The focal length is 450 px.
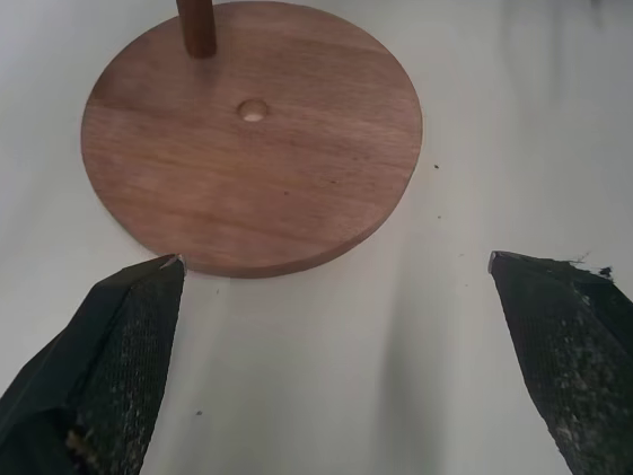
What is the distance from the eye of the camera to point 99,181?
0.16 meters

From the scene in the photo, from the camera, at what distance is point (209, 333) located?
15.4cm

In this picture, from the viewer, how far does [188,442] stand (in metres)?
0.14

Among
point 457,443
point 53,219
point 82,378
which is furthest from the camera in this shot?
point 53,219

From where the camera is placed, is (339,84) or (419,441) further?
(339,84)

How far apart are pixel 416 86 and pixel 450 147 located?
37mm

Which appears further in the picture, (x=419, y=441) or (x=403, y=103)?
(x=403, y=103)

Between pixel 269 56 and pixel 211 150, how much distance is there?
2.20 inches

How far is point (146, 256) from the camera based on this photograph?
0.16 meters

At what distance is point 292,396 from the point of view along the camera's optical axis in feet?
0.48

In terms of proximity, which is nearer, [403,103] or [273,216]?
[273,216]

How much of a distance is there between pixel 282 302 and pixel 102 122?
0.10 meters

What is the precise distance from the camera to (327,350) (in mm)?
153

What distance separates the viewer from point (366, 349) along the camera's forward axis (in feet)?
0.51

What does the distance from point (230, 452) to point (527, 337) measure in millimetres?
96

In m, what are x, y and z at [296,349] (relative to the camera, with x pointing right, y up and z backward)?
(-0.007, -0.038, -0.153)

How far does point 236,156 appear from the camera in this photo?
0.560 ft

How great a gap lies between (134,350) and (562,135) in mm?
200

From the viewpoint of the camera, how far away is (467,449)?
14.2 centimetres

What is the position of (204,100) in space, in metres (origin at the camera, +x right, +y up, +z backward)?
(-0.047, 0.057, -0.182)

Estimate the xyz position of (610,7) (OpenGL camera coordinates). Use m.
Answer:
(0.159, 0.125, -0.239)

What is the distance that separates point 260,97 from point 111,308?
134 millimetres

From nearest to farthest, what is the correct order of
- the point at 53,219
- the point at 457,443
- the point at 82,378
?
1. the point at 82,378
2. the point at 457,443
3. the point at 53,219
